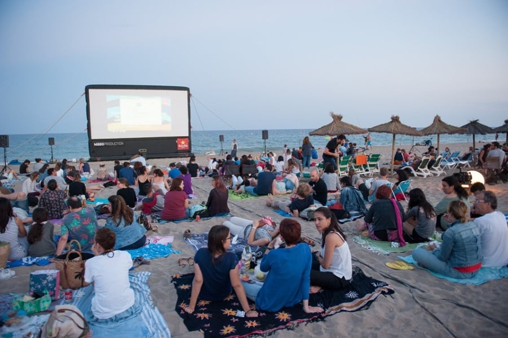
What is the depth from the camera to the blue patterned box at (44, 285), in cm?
322.5
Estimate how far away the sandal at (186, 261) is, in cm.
429.7
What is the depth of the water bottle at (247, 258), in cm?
406.6
